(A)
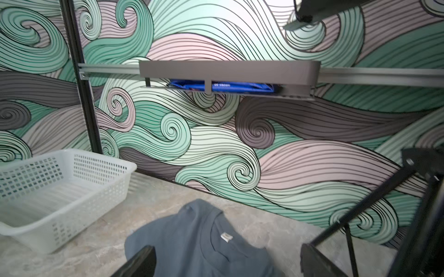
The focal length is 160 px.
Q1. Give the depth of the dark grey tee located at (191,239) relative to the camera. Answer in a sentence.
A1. Its depth is about 34.3cm.

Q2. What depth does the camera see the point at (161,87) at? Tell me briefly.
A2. Looks like 56.0cm.

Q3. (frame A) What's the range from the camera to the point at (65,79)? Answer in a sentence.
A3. The camera is 64.0cm from the point at (65,79).

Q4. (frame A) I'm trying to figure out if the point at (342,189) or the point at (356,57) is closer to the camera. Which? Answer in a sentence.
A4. The point at (356,57) is the nearer one.

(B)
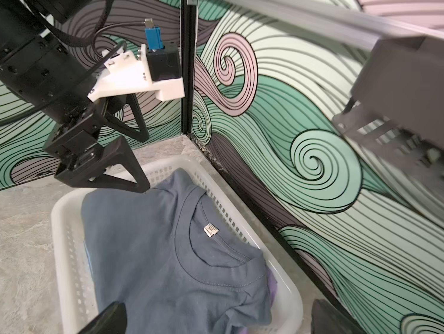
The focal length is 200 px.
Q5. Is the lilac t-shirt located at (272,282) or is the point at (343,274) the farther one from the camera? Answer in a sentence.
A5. The point at (343,274) is the farther one.

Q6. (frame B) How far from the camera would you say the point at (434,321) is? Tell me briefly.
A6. 32.0cm or so.

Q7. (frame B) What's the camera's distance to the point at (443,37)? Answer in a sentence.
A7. I'd say 21.5cm.

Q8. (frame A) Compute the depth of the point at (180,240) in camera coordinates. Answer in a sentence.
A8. The point at (180,240) sits about 34.3cm away.

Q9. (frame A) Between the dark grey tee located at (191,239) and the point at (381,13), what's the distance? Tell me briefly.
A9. 61.7cm

